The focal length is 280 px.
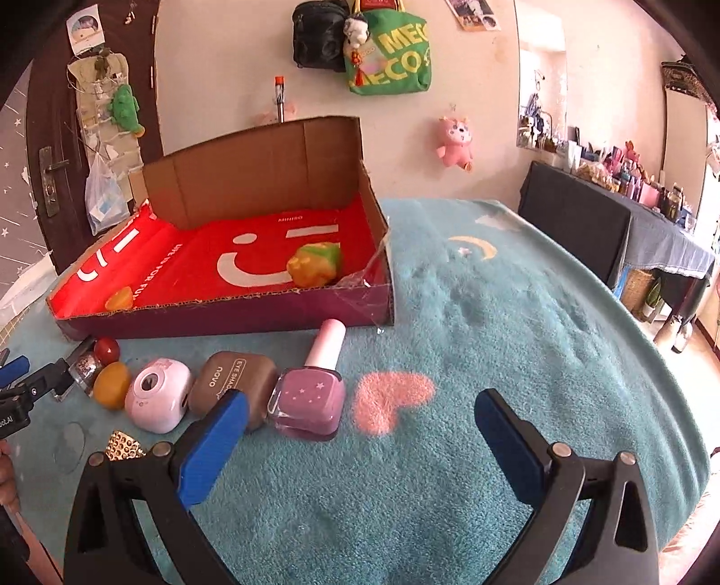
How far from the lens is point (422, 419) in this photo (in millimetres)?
134

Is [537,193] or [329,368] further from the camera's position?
[537,193]

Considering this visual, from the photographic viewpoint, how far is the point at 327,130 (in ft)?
1.003

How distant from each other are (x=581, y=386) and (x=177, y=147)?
1.612 metres

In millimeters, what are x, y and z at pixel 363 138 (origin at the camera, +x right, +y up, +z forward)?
(11, 741, 1011)

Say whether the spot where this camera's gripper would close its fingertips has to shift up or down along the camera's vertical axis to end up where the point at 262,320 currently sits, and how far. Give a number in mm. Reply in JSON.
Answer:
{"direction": "up", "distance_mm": 31}

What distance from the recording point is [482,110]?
0.887m

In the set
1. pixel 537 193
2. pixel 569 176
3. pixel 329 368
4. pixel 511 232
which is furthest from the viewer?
pixel 537 193

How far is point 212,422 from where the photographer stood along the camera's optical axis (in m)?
0.080

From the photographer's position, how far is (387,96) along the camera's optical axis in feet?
2.890

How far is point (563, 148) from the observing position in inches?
33.74

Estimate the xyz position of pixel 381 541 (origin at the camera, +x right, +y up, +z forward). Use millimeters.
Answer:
(9, -96, 86)

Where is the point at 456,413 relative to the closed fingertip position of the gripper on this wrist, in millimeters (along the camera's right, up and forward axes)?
(50, -18, 6)

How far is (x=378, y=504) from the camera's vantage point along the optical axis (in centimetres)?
10.0

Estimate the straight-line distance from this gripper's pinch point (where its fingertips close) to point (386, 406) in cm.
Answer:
2.3

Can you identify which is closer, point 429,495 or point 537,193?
point 429,495

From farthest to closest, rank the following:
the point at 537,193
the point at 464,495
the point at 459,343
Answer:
the point at 537,193
the point at 459,343
the point at 464,495

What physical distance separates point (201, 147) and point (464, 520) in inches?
18.75

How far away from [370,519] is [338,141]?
0.389 meters

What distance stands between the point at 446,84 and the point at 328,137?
98.1 centimetres

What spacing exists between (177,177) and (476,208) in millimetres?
482

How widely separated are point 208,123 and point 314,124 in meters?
1.104

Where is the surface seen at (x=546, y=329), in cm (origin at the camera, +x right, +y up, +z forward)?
(14.4, -1.3, 17.8)

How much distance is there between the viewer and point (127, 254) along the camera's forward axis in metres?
0.275

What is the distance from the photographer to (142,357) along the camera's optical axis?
17.1 centimetres

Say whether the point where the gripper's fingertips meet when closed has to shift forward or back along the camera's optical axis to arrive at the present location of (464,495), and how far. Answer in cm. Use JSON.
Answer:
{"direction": "back", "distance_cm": 3.1}

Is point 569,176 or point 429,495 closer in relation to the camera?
point 429,495
